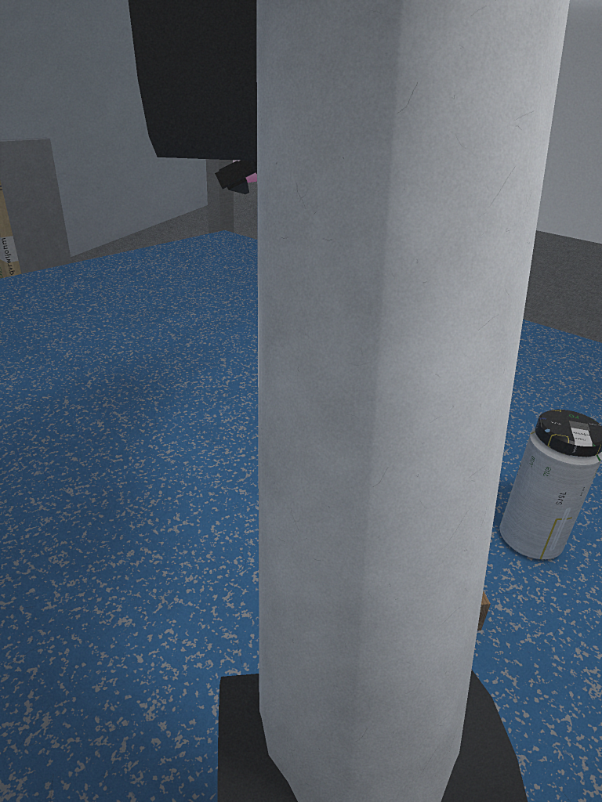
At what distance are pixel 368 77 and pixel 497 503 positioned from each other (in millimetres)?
556

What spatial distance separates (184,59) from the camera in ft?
0.560

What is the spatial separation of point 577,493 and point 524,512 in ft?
0.168

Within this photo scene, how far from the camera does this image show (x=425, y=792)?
0.185m

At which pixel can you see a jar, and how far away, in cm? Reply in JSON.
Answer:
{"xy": [552, 483], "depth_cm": 48.2}

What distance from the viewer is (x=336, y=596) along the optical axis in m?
0.158

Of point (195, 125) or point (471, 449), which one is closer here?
point (471, 449)

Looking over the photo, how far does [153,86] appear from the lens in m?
0.176

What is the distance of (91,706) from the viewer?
39.2 cm

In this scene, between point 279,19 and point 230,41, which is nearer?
point 279,19

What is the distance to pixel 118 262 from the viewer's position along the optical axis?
1.241m

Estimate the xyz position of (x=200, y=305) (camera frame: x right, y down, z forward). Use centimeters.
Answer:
(-19.5, -18.4, 104.6)

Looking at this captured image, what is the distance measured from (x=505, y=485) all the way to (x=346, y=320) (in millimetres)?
556

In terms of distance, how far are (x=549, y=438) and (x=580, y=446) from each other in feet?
0.080

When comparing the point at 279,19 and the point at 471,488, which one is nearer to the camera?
the point at 279,19

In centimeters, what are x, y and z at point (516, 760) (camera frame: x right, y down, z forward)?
(8.1, 13.5, 20.3)

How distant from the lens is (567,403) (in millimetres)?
796

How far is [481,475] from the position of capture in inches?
5.99
